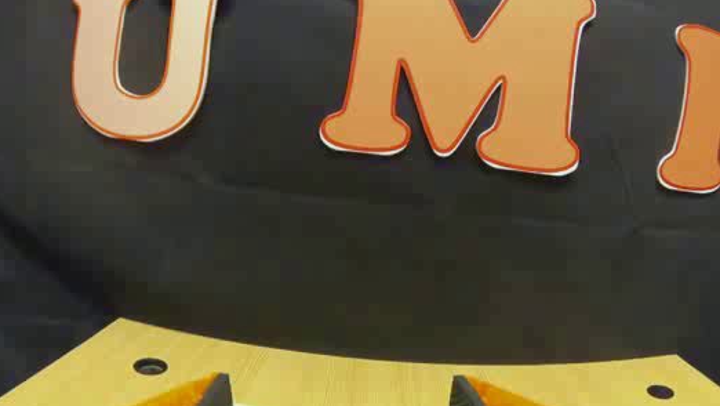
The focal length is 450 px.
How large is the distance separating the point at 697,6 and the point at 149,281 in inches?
36.61

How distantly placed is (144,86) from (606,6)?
62.5 centimetres

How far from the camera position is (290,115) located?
526 millimetres

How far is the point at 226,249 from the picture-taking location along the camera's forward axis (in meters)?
0.582

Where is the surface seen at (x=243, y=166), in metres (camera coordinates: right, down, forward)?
(-0.149, -0.053, 0.550)

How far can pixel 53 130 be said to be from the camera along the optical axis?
0.535m

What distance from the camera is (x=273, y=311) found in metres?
0.607

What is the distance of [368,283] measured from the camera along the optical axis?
0.586 m

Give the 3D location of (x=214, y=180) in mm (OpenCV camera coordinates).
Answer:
(-191, -33, 558)

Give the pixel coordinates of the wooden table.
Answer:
(360, 397)

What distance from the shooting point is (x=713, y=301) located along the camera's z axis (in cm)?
52.3

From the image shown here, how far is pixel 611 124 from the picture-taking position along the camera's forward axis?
0.497 meters

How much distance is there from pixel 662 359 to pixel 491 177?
1.689 ft

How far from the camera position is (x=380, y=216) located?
55.9 cm

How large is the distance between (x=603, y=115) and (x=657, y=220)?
198 millimetres
